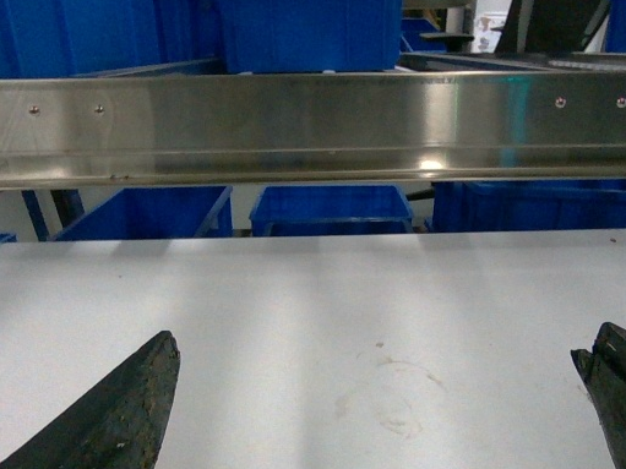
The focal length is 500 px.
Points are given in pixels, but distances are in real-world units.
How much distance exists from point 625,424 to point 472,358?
29.8cm

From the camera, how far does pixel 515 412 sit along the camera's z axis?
33.0 centimetres

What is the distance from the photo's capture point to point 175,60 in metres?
0.879

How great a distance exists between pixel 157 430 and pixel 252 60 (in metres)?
0.886

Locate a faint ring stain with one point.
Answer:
(402, 392)

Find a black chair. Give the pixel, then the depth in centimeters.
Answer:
[567, 0], 160.6 centimeters

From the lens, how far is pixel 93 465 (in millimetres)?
72

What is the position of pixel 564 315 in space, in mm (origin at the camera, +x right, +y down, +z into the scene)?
(217, 70, 415)

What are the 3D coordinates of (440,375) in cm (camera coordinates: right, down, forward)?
(9.4, 10.5, 36.2)

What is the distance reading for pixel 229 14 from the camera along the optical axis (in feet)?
2.844

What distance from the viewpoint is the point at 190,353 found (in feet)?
1.305

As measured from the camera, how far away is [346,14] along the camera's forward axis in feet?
2.837

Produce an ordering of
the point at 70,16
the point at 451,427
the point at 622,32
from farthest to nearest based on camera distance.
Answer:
the point at 622,32 → the point at 70,16 → the point at 451,427

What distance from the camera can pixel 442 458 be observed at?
0.992 feet

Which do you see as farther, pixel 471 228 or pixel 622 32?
pixel 622 32

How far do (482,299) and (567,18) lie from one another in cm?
159.3

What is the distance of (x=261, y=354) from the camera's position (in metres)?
0.392

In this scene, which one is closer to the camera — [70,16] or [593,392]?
[593,392]

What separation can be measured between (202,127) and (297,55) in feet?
1.656
